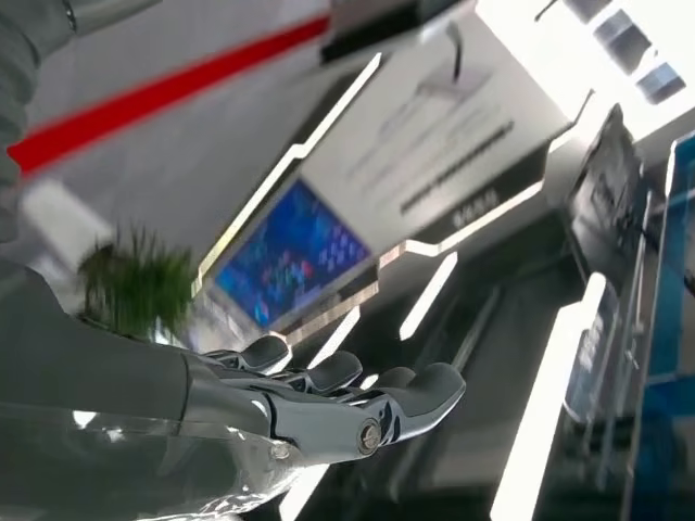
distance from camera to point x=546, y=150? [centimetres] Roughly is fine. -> 416 cm
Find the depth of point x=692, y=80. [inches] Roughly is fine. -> 148 in
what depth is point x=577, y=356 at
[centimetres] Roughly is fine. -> 233 cm
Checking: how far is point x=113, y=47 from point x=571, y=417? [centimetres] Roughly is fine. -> 263 cm
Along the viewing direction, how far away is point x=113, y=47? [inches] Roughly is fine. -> 74 in
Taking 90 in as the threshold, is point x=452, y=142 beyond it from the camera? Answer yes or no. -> Yes
